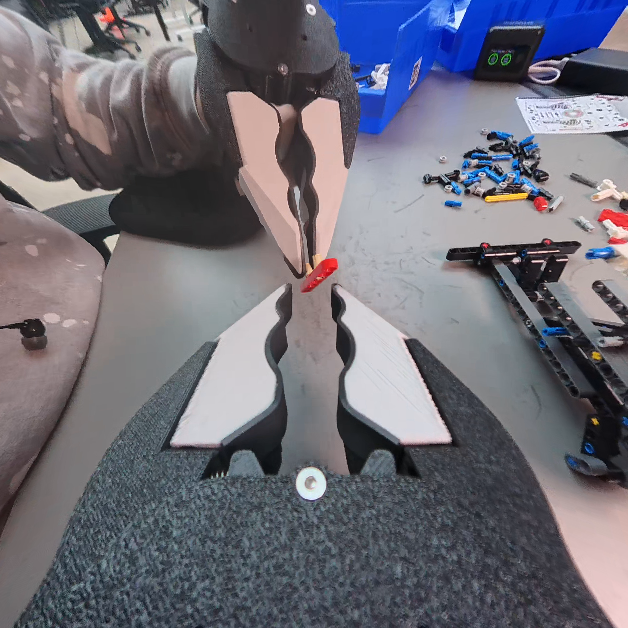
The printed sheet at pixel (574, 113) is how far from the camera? The printed sheet at pixel (574, 113) sits 34.7 cm from the camera.
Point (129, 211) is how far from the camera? Point (129, 211) sits 27.8 cm from the camera.
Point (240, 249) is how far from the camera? Point (240, 249) sits 26.0 cm from the camera.
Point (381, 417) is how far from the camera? Point (381, 417) sits 6.8 cm from the camera.
